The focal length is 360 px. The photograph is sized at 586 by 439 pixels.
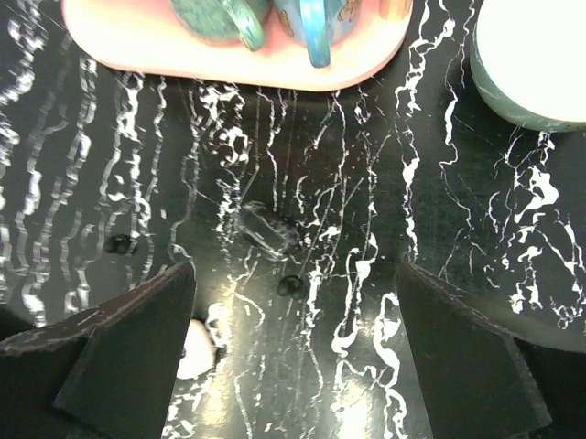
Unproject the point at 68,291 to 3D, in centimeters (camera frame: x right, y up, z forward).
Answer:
(-25.5, -7.6, 39.7)

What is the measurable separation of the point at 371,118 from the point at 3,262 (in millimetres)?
450

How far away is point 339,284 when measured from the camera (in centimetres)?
35.7

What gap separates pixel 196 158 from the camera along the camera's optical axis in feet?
1.303

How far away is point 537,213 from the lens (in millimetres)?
340

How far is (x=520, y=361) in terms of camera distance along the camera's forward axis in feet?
0.213

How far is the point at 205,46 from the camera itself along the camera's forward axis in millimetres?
380

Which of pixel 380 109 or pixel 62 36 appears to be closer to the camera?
pixel 380 109

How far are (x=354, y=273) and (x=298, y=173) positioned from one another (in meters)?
0.119

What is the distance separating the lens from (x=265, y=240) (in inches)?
13.72

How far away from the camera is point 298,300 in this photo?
36.0 cm

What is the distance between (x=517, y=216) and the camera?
0.342m

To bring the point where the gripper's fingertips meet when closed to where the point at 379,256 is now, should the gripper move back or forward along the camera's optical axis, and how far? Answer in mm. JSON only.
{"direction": "forward", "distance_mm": 206}

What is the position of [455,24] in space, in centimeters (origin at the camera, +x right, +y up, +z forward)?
(16.9, 21.2, 37.7)

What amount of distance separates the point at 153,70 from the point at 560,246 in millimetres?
456

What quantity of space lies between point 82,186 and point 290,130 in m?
0.249

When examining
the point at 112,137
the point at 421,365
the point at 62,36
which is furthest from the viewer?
the point at 62,36

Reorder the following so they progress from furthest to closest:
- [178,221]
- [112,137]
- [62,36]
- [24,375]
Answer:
1. [62,36]
2. [112,137]
3. [178,221]
4. [24,375]

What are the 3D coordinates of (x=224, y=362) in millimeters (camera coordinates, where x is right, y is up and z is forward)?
(-73, -141, 363)

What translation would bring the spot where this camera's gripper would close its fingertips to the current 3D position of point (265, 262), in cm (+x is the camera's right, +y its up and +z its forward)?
(-3.1, -2.2, 22.2)

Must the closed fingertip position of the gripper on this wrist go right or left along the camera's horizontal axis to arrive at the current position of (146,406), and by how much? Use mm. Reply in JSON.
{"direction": "left", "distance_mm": 42}

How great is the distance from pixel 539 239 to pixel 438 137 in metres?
0.137

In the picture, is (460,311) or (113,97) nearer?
(460,311)

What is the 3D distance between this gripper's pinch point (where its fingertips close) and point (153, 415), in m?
0.071

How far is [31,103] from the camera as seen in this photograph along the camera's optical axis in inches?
17.23

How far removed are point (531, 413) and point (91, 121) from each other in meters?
0.485

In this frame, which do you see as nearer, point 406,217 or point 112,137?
point 406,217
